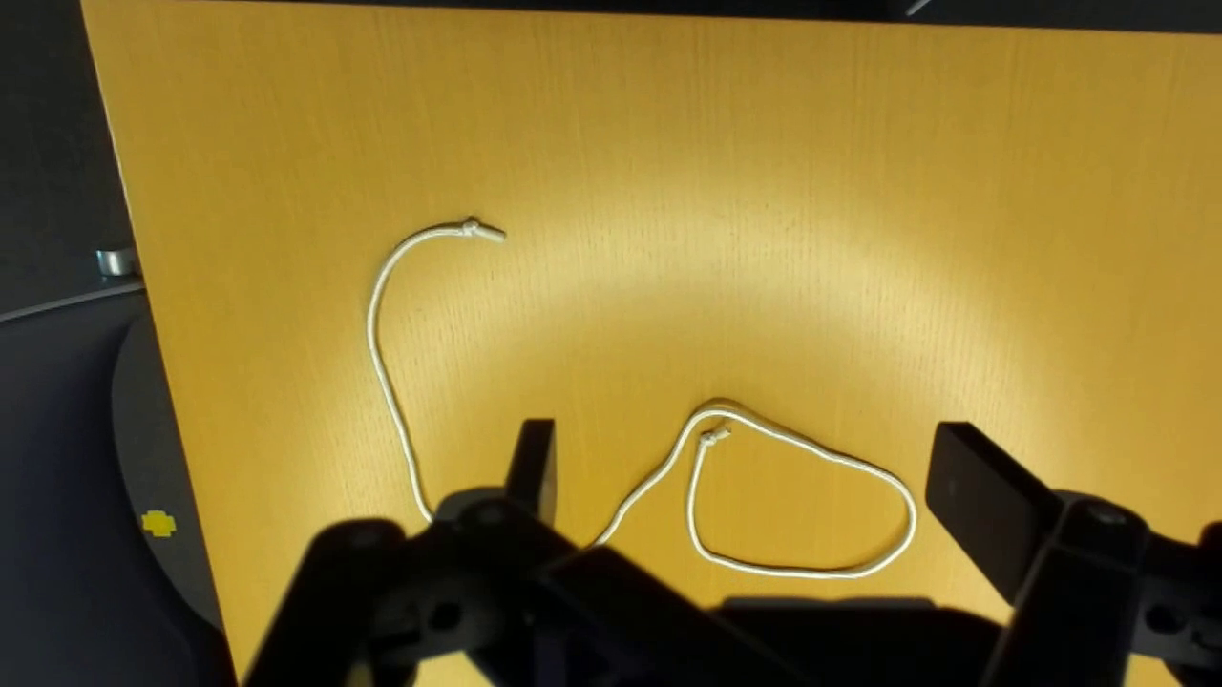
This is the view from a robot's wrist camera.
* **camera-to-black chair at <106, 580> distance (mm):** 688
